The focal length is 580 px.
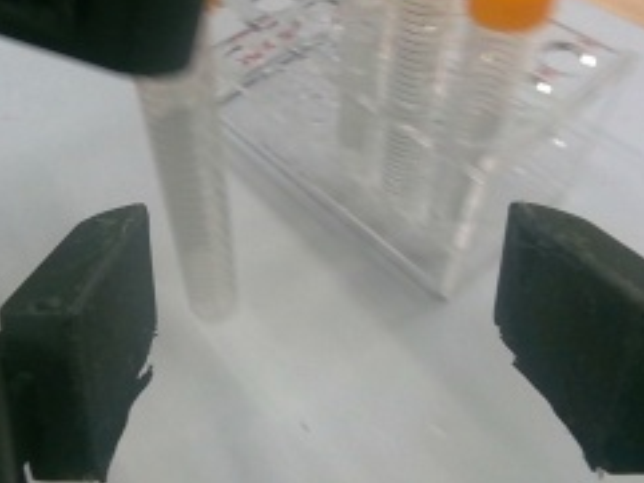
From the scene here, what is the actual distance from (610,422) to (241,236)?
0.183 m

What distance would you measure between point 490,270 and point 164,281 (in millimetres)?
130

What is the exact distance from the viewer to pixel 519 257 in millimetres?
94

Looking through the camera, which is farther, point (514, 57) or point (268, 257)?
point (268, 257)

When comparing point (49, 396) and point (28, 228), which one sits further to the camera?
point (28, 228)

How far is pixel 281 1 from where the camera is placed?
22.4 cm

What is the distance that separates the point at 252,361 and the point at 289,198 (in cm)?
7.9

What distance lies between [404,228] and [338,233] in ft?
0.104

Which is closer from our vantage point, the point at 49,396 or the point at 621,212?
the point at 49,396

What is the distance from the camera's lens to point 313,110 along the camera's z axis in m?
0.229

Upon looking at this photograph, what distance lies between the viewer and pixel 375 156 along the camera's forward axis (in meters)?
0.209

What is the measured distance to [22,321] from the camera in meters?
0.068

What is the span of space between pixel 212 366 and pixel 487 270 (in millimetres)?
113

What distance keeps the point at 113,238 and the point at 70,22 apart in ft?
0.109

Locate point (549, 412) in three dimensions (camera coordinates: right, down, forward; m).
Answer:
(0.077, 0.058, 0.201)

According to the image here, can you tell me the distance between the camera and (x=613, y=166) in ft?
0.883

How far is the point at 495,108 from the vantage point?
16.5 centimetres

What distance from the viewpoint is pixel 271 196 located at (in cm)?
25.7

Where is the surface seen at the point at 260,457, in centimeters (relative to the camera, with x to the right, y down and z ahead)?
(-2.0, 7.2, 19.0)

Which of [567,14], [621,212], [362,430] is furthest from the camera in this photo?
[567,14]

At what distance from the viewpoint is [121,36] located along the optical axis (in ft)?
0.285

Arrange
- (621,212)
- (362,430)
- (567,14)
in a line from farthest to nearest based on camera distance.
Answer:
(567,14) → (621,212) → (362,430)

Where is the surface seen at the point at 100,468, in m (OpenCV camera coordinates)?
(-0.029, 0.030, 0.073)
